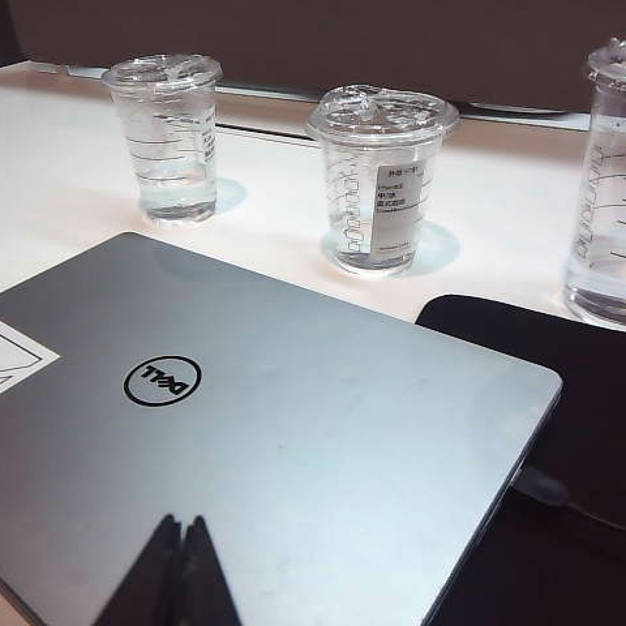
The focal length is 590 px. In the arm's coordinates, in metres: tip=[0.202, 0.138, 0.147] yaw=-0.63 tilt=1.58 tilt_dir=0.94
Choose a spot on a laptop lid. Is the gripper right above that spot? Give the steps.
Laptop lid: pixel (248, 445)
Going straight down, the gripper lands: below the picture
Error right in the picture: about 0.003 m
Error up in the picture: about 0.131 m
Picture right, in the arm's axes = (cos(yaw), sin(yaw)) = (cos(-0.63), sin(-0.63)) = (0.808, -0.589)
Picture up, in the arm's axes = (-sin(yaw), cos(yaw)) = (0.589, 0.808)
Move = error right * picture right + error up * picture up = 0.003 * (0.808, -0.589) + 0.131 * (0.589, 0.808) = (0.080, 0.104) m
New position = tip + move = (0.202, 0.138) + (0.080, 0.104) = (0.282, 0.242) m
Distance to move = sqrt(0.080^2 + 0.104^2) = 0.131 m
Lined up (within 0.02 m)? 0.131 >= 0.02, so no
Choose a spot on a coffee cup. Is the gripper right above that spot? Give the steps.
Coffee cup: pixel (166, 136)
Going straight down, the gripper lands: below the picture
Error right in the picture: about -0.062 m
Error up in the picture: about 0.403 m
Picture right, in the arm's axes = (cos(yaw), sin(yaw)) = (cos(-0.63), sin(-0.63)) = (0.808, -0.589)
Picture up, in the arm's axes = (-sin(yaw), cos(yaw)) = (0.589, 0.808)
Move = error right * picture right + error up * picture up = -0.062 * (0.808, -0.589) + 0.403 * (0.589, 0.808) = (0.187, 0.362) m
New position = tip + move = (0.202, 0.138) + (0.187, 0.362) = (0.389, 0.500) m
Distance to move = sqrt(0.187^2 + 0.362^2) = 0.407 m
Lined up (within 0.02 m)? 0.407 >= 0.02, so no
